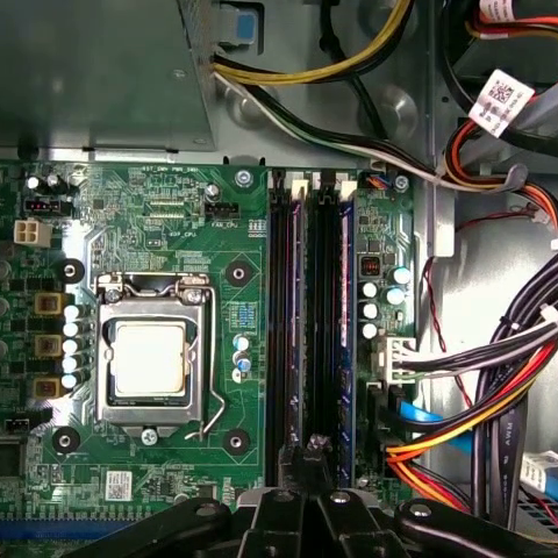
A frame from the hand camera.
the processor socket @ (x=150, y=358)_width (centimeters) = 5
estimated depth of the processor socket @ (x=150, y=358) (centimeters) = 20
